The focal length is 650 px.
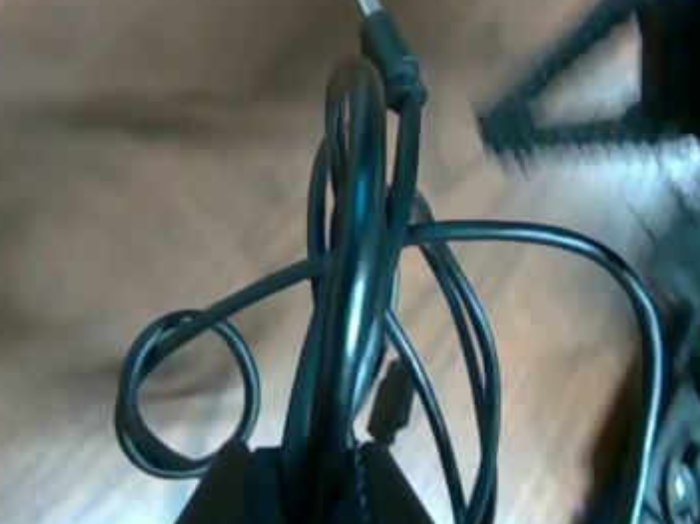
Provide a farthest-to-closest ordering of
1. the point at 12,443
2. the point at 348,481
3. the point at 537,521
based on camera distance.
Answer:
the point at 537,521
the point at 12,443
the point at 348,481

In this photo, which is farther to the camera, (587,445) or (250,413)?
(587,445)

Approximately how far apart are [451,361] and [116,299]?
169 millimetres

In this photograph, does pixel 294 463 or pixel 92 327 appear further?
pixel 92 327

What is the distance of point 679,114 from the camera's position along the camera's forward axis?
0.20 meters

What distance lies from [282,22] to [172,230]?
131 mm

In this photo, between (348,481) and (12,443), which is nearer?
(348,481)

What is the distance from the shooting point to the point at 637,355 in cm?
39.4

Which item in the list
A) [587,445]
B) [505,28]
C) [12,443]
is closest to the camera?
[12,443]

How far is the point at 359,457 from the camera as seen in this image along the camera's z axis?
0.08 meters

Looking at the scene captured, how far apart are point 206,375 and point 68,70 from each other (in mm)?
151

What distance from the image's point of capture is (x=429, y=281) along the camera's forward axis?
0.34 m

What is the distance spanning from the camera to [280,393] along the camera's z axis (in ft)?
0.96

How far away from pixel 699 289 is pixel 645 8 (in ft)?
0.91

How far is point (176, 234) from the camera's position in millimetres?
290

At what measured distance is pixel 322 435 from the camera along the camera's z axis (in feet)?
0.28

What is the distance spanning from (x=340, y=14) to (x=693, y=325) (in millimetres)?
270

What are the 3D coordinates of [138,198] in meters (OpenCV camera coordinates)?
(-0.095, -0.029, 0.286)

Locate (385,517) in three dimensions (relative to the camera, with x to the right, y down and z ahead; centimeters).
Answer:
(0.4, 2.6, 6.7)

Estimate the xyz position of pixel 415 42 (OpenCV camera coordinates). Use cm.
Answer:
(3.8, -12.8, 37.7)

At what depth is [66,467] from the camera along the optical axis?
0.819 feet

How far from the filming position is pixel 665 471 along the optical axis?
0.35m

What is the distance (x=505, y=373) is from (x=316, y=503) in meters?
0.29
